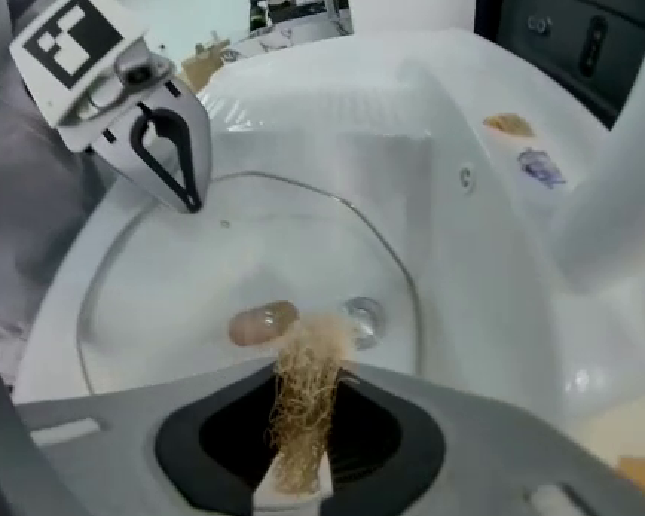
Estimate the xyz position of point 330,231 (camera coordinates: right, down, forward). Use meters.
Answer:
(0.011, -0.036, 0.297)

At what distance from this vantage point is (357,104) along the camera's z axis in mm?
275

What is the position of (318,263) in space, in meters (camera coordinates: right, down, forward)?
(-0.005, 0.008, 0.285)

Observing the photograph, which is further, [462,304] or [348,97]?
[348,97]

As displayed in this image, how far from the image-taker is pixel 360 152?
0.864ft

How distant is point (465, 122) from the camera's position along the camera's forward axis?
0.162 metres

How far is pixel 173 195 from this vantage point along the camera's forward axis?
15.7 centimetres

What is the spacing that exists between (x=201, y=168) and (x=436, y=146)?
0.241 m

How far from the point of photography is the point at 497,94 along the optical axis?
0.167 m

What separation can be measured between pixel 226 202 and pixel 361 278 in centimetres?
21.7

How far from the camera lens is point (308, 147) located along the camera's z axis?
269 mm

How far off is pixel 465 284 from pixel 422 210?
0.122 meters

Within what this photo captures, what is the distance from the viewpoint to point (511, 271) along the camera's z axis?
0.112 metres

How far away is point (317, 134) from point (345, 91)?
0.116 meters

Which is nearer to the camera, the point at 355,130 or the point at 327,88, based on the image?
the point at 355,130

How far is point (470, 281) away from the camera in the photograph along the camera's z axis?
15.3cm

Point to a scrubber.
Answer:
(309,384)

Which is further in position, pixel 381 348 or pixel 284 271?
pixel 284 271
